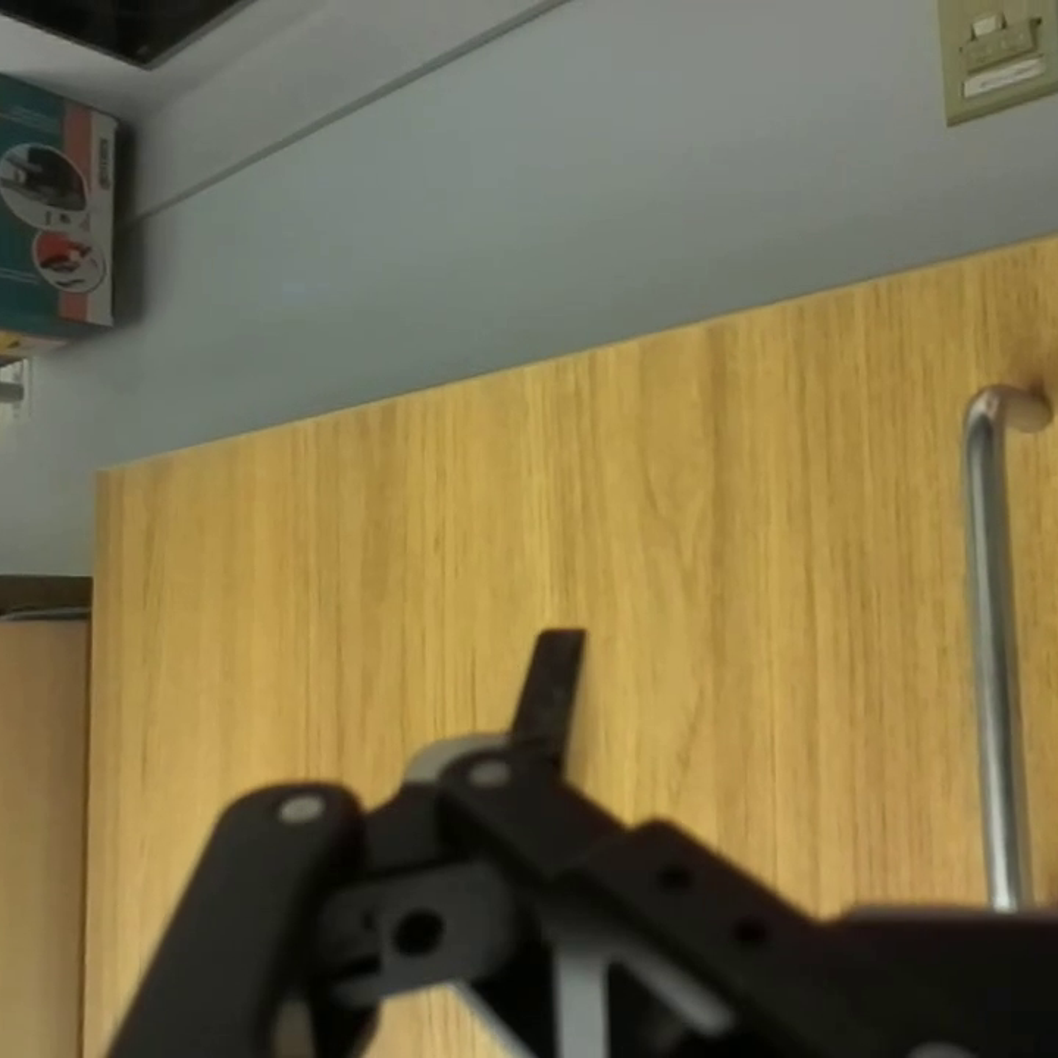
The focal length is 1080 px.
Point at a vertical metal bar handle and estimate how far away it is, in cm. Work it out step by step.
Position in the image: (995, 648)
Opposite edges: (987, 879), (1008, 385)
Span in the image = √((1008 − 987)² + (879 − 385)²) = 494 px
True span ≈ 9.4 cm
Depth = focal length × true span ÷ span in the image = 1080 × 9.4 ÷ 494 = 20.6 cm
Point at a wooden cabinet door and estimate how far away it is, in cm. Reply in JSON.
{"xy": [673, 560], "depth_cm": 28.4}
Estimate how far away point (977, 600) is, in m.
0.20
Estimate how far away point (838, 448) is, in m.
0.26
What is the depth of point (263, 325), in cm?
107.4
